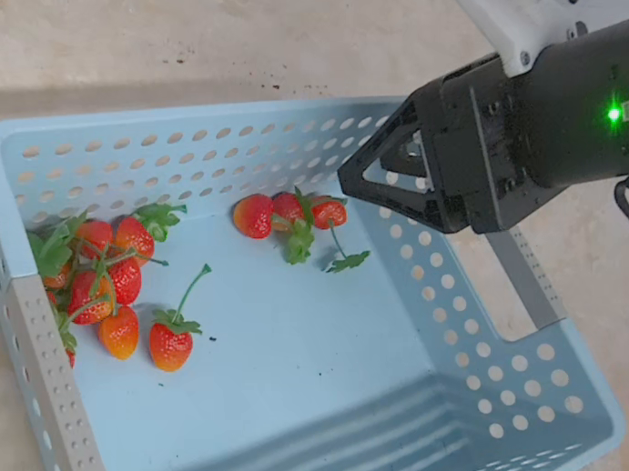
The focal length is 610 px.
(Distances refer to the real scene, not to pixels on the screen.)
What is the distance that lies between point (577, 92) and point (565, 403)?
17.8cm

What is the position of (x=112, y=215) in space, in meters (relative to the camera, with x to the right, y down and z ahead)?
(-0.107, -0.011, 0.316)

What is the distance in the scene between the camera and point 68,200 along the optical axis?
11.11 inches

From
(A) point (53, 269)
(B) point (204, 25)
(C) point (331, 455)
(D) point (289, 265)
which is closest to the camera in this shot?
(A) point (53, 269)

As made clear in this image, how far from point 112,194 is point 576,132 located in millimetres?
193

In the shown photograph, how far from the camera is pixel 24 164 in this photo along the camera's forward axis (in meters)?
0.242

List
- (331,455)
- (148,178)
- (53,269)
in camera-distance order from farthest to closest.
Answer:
(331,455) → (148,178) → (53,269)

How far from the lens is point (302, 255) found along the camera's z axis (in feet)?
1.286

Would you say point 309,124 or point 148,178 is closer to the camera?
point 148,178

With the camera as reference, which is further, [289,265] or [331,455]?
[289,265]

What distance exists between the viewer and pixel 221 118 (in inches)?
11.89

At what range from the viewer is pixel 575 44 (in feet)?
0.946

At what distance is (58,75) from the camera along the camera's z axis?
0.362 m

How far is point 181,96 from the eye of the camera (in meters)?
0.419

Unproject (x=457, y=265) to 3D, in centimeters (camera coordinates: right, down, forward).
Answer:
(7.7, 2.0, 41.7)

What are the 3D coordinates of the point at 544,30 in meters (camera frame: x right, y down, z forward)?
(0.083, -0.074, 0.299)

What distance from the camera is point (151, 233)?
0.321 m

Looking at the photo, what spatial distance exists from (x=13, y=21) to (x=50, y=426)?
26.9cm

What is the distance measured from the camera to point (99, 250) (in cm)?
28.9

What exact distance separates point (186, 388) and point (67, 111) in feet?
0.564

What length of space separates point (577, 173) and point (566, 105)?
0.027 metres

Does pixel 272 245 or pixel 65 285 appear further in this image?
pixel 272 245

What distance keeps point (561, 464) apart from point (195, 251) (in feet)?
0.677
